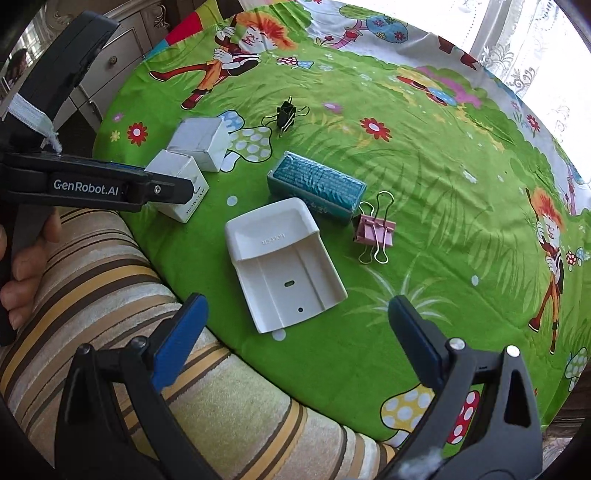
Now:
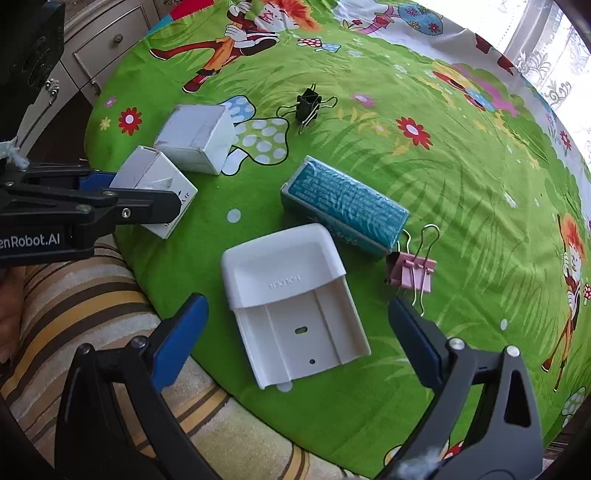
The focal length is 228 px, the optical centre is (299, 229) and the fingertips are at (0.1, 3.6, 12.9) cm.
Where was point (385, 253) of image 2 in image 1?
[349, 215]
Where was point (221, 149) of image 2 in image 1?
[219, 152]
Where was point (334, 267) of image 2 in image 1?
[309, 225]
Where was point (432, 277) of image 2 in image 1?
[394, 235]
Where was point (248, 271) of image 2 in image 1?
[245, 232]
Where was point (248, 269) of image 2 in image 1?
[245, 230]
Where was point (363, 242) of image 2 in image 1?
[331, 208]
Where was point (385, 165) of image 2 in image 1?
[350, 156]
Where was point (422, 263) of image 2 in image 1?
[382, 223]
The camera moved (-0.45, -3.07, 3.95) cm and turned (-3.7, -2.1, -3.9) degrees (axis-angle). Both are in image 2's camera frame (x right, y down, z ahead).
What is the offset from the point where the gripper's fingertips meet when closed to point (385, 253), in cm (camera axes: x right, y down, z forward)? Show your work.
Match in image 1: (349, 215)
Lens distortion: small
With the camera's turn undone = (349, 215) rotated by (3.7, 2.1, 3.9) degrees = (359, 204)
Shift in y = 204 - 253 = -49 px
Pixels from centre = 204 - 229 = -25 px
Depth = (focal length * move down - pixels from centre * move ahead) / shift = (228 * (-3.07) - (-25) * 3.95) / (-49) = (-699.96 - (-98.75)) / (-49) = -601.21 / (-49) = 12.3 cm
Right of the camera ~ 4.9 cm
Down from the camera ~ 1.3 cm
Offset = (right, down, depth) - fingertips = (4.9, 1.3, 12.3) - (0.1, 3.6, 12.9) = (4.8, -2.3, -0.6) cm
Between the fingers? no
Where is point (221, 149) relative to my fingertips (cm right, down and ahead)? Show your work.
Match in image 1: (219, 152)
Lens distortion: too large to triangulate
Depth by eye ~ 14.9 cm
Right of the camera ~ -5.5 cm
Down from the camera ~ -5.7 cm
Offset = (right, down, depth) - fingertips = (-5.5, -5.7, 14.9) - (0.1, 3.6, 12.9) = (-5.6, -9.3, 2.0) cm
Between the fingers? no
